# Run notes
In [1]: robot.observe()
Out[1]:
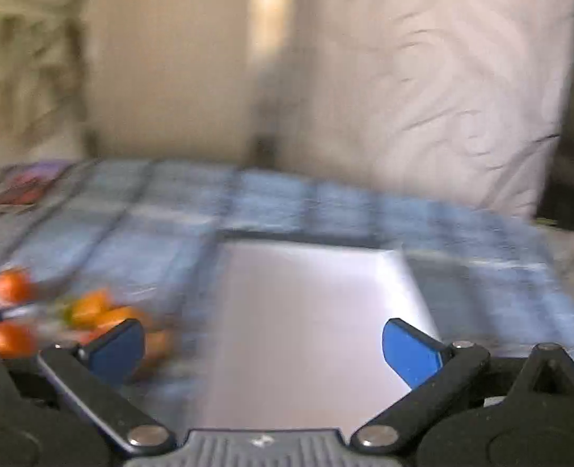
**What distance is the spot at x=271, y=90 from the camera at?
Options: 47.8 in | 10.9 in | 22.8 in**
22.8 in

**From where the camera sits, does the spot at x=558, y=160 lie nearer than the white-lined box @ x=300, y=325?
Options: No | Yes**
No

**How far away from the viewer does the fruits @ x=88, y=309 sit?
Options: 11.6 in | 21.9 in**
11.6 in

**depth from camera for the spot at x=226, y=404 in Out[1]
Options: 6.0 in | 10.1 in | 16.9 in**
10.1 in

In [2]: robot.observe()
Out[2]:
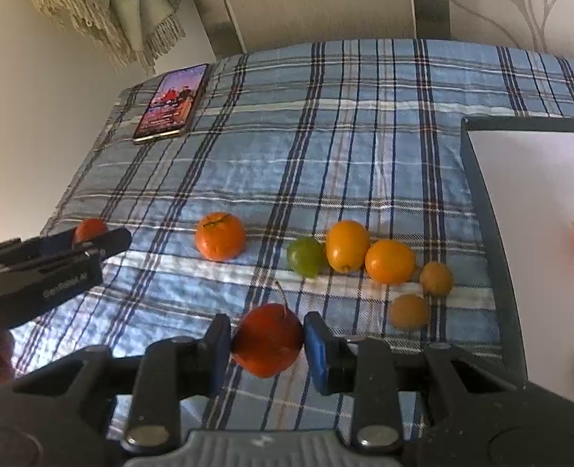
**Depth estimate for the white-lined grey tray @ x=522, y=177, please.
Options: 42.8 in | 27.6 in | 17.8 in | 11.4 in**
11.4 in

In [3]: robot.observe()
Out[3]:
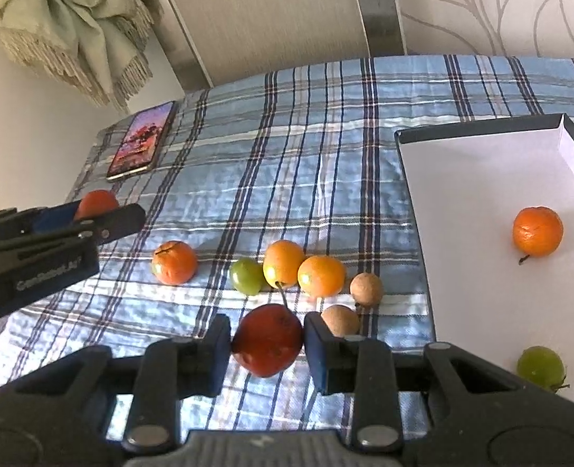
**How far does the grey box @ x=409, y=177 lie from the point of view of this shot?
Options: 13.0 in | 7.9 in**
13.0 in

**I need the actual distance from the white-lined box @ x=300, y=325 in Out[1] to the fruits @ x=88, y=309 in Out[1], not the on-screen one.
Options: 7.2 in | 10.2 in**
7.2 in

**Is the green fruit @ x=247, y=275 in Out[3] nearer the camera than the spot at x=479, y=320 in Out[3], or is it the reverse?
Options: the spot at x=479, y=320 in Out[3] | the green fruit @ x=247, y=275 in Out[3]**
the spot at x=479, y=320 in Out[3]

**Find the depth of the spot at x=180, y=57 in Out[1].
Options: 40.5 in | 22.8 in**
22.8 in

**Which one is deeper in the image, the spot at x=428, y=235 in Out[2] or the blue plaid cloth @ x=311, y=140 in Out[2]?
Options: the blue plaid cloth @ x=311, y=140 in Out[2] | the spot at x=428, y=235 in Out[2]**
the blue plaid cloth @ x=311, y=140 in Out[2]

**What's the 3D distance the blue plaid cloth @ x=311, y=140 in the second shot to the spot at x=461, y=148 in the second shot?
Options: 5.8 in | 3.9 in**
5.8 in

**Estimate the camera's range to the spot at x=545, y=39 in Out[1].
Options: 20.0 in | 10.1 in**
20.0 in

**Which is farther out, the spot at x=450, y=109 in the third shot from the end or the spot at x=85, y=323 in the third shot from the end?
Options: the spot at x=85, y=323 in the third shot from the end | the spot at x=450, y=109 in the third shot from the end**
the spot at x=450, y=109 in the third shot from the end

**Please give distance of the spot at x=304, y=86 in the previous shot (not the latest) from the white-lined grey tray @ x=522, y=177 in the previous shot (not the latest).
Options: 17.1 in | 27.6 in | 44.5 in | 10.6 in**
10.6 in

